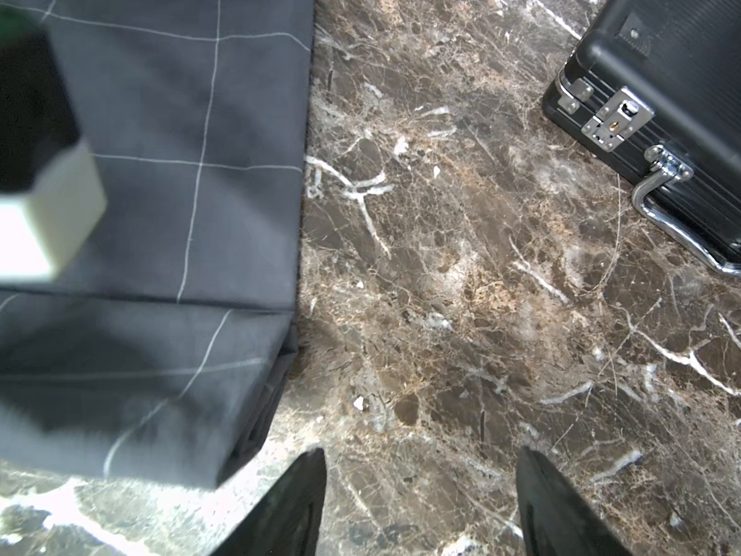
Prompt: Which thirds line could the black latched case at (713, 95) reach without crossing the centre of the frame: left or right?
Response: right

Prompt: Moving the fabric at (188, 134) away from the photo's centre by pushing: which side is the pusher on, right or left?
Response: right

